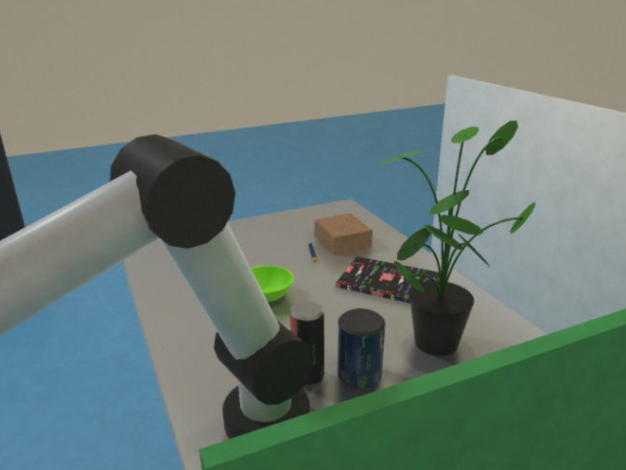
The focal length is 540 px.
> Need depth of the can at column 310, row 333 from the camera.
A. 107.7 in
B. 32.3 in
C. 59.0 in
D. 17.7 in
B. 32.3 in
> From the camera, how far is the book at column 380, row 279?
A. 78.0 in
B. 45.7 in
B. 45.7 in
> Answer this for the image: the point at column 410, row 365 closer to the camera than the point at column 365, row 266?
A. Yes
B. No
A. Yes
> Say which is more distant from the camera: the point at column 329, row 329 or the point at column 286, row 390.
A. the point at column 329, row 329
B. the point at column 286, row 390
A. the point at column 329, row 329
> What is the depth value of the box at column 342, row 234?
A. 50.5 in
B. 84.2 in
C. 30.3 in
A. 50.5 in
